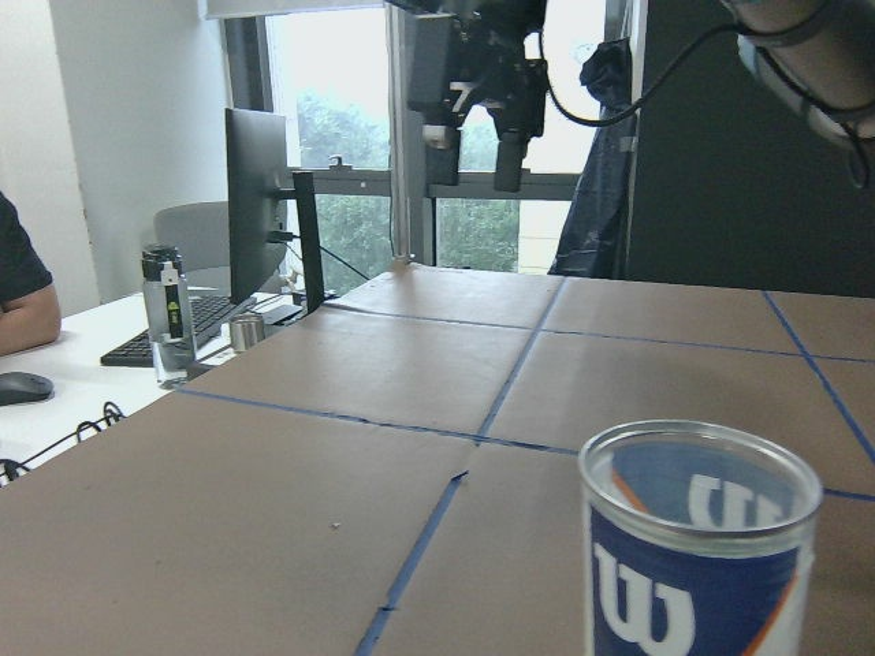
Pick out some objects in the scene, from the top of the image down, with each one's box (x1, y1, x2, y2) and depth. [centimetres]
- black computer monitor: [226, 108, 324, 313]; 112.8 cm
- clear water bottle: [142, 245, 196, 388]; 100.6 cm
- black keyboard: [100, 297, 256, 368]; 137.7 cm
- silver metal cup: [230, 313, 265, 353]; 102.7 cm
- black computer mouse: [0, 372, 53, 406]; 104.4 cm

